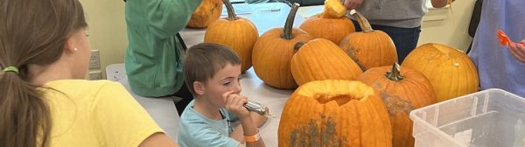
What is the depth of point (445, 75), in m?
1.192
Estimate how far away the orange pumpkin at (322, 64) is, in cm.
127.0
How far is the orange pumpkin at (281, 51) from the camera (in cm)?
148.2
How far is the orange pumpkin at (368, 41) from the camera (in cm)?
135.3
